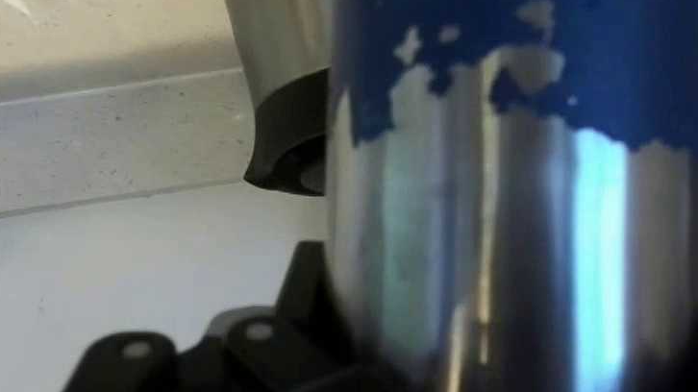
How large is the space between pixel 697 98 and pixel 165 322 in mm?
549

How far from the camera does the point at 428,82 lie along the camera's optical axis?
0.11 meters

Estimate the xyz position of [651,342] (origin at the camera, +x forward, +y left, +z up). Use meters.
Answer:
(0.111, -0.048, -0.023)

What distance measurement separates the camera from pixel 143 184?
631 millimetres

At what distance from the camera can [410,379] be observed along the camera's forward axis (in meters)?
0.11

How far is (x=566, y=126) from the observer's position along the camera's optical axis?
0.355ft

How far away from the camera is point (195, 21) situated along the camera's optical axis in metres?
0.56

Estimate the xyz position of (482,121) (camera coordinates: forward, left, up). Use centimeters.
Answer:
(11.0, -2.1, 1.2)

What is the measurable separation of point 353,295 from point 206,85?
1.825 ft

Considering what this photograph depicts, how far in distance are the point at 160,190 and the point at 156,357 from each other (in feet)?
1.77

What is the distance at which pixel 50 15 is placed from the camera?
1.730ft

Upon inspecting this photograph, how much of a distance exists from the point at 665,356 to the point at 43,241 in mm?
605

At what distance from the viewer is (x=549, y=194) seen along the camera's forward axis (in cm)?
10.8

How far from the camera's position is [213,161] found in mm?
634

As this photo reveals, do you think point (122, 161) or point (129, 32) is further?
point (122, 161)

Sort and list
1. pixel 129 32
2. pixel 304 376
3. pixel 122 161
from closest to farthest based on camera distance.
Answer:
1. pixel 304 376
2. pixel 129 32
3. pixel 122 161

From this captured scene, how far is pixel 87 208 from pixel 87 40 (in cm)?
15.2

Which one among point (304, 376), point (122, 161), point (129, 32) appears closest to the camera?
point (304, 376)

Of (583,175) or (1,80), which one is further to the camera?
(1,80)

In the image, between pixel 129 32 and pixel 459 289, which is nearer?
pixel 459 289

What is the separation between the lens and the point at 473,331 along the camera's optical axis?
0.358ft

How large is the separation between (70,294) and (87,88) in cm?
18.7

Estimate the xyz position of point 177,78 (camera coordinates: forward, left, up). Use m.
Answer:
(0.649, 0.158, 0.109)
